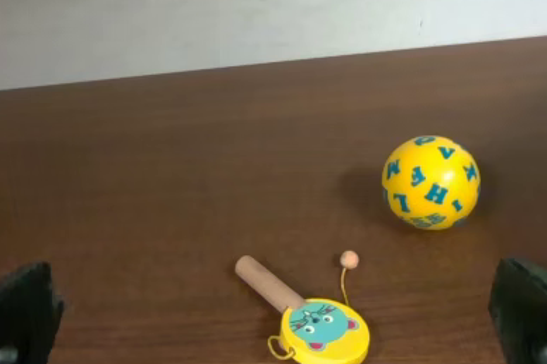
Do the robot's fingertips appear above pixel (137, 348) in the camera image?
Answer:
Yes.
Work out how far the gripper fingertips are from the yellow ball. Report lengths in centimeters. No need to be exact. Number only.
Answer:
24
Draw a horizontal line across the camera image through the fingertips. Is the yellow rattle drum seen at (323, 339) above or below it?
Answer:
Below.
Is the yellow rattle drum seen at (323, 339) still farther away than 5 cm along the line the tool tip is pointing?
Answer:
Yes.
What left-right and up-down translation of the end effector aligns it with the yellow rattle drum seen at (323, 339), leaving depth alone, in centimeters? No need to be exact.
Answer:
2 right and 15 down
